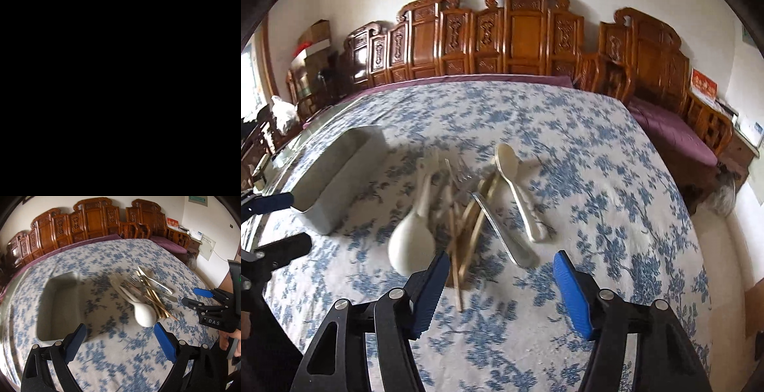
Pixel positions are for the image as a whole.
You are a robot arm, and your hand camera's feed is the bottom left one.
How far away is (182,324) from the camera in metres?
0.208

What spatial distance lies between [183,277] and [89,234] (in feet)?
3.963

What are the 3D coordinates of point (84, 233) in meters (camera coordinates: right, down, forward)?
(-0.475, -0.866, 0.932)

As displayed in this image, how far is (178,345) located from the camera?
0.065m

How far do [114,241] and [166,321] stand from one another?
0.629m

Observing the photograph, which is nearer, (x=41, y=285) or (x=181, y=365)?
(x=181, y=365)

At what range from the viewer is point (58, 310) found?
232 millimetres

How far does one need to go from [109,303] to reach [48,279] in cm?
32.8

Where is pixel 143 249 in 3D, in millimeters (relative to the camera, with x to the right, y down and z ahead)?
(141, -294, 488)

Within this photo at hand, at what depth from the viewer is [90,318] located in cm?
22.2

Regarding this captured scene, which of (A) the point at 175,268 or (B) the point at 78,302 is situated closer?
(B) the point at 78,302

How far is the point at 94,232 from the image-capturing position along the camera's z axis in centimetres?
97.0

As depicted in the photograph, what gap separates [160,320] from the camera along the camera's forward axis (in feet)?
0.719

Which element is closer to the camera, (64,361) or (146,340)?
(64,361)

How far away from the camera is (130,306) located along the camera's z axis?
0.245 m

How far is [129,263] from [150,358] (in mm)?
358

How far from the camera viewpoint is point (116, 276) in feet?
1.052
